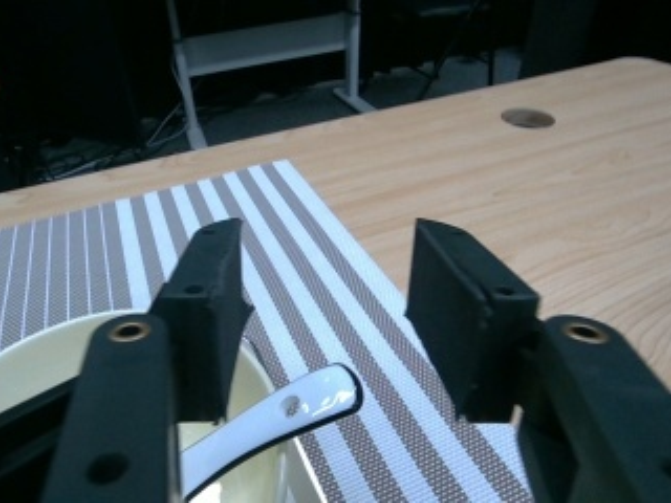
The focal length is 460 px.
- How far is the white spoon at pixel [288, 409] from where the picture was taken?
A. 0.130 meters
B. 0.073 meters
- A
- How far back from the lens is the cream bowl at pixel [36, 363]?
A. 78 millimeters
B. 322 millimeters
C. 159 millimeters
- C
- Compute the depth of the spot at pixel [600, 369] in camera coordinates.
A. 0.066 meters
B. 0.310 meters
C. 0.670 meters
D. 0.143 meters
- A
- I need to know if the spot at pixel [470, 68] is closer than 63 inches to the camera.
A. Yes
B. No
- B
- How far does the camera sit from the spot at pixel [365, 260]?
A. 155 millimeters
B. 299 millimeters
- B
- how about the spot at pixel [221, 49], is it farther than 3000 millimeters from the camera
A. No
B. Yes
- A
